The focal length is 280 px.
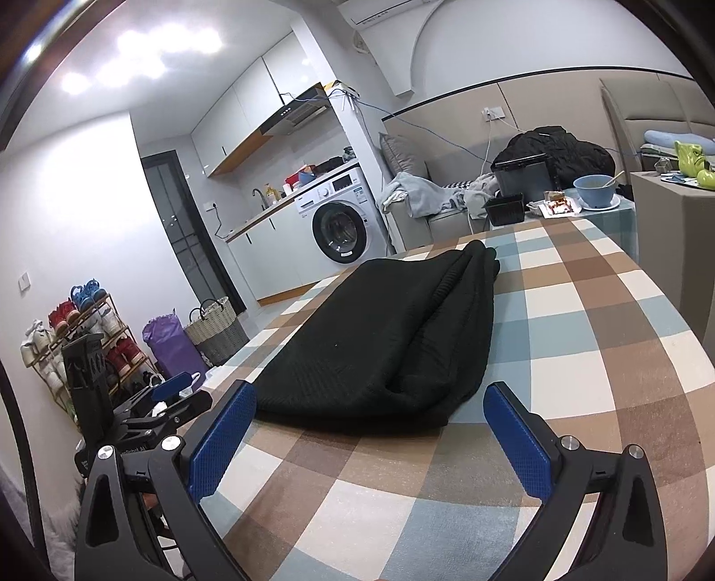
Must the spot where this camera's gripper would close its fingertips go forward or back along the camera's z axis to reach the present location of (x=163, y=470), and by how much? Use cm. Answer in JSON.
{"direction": "back", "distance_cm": 8.0}

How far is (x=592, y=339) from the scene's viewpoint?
194mm

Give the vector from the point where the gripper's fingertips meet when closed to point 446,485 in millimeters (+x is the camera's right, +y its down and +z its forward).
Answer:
(51, 82, 22)

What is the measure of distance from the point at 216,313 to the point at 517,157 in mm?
2023

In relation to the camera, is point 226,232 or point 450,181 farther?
point 226,232

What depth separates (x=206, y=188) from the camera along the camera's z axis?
97.97 inches

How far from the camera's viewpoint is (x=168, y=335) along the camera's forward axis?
1269 mm

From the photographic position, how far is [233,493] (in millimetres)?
199

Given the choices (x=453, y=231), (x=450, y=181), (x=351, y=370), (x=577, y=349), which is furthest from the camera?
(x=450, y=181)

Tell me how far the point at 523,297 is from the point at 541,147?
63.06 inches

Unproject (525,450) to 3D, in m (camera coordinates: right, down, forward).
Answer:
(0.051, 0.046, 0.070)

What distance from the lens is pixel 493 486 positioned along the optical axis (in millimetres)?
136

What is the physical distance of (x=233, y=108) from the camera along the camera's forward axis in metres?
1.951

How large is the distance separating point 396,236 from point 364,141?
29.50 inches

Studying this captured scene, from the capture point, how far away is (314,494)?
0.593ft

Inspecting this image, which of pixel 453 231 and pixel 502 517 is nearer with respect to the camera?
pixel 502 517

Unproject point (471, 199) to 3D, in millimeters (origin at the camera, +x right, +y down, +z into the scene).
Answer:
(587, -626, 1399)

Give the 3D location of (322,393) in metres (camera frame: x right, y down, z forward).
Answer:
(-0.045, 0.081, 0.254)

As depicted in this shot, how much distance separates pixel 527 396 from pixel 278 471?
0.229 metres

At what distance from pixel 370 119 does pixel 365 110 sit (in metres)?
0.090

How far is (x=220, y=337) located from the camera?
1.446 metres

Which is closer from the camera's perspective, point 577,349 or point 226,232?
point 577,349

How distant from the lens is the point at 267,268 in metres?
2.719

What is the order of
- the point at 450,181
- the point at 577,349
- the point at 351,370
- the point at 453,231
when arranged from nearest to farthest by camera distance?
1. the point at 577,349
2. the point at 351,370
3. the point at 453,231
4. the point at 450,181

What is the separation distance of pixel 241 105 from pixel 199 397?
290.7cm

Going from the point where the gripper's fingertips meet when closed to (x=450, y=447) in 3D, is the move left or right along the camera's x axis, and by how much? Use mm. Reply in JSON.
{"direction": "right", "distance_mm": 60}

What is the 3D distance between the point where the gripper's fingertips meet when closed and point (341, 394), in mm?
119
